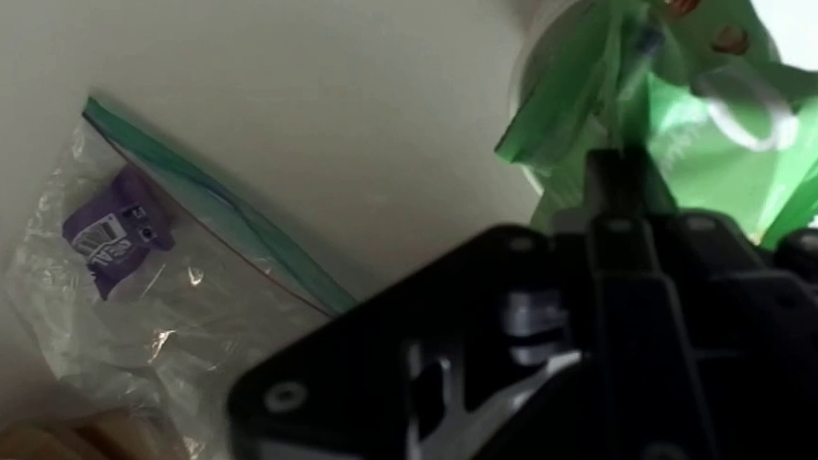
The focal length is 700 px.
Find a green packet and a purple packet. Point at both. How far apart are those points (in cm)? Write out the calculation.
Green packet: at (663, 77), depth ≈ 15.6 cm
Purple packet: at (116, 229), depth ≈ 35.1 cm
Gap across the image ≈ 23.6 cm
Depth gap = 35.1 - 15.6 = 19.5 cm
Total distance = sqrt(gap across the image^2 + depth gap^2) = sqrt(23.6^2 + 19.5^2) = 30.6 cm
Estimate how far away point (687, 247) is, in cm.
12.2
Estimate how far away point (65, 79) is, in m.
0.35
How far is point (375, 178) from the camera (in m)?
0.36
